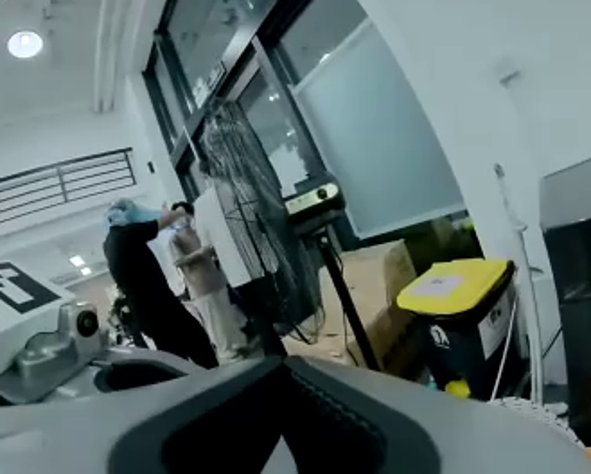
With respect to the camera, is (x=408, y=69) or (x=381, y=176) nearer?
(x=408, y=69)

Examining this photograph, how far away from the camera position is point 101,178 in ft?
13.083

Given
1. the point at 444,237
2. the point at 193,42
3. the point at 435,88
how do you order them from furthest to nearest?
the point at 193,42 > the point at 444,237 > the point at 435,88

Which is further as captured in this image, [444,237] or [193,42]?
[193,42]

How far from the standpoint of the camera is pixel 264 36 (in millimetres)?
1841

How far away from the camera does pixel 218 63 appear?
2206mm

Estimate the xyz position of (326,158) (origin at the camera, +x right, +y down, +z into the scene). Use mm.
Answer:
(224, -570, 1924)

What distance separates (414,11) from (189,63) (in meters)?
3.054

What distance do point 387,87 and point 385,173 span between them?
0.526 metres

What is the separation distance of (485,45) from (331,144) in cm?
118.2

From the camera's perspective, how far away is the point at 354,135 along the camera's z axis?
169.8 centimetres

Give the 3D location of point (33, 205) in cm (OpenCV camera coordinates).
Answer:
(-411.8, -45.5, 322.1)

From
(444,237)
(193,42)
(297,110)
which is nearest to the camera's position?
(444,237)

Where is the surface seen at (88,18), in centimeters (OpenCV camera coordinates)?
(-309.5, -326.9, 273.5)

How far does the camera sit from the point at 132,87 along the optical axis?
3.583 m

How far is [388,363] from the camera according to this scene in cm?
117.5

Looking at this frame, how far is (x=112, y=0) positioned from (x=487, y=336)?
4.879m

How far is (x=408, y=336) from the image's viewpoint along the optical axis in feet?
4.190

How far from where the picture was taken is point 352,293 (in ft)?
4.646

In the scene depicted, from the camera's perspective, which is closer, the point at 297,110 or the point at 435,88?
the point at 435,88

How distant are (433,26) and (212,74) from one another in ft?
6.990

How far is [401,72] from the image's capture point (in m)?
1.337

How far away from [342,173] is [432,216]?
2.232 ft
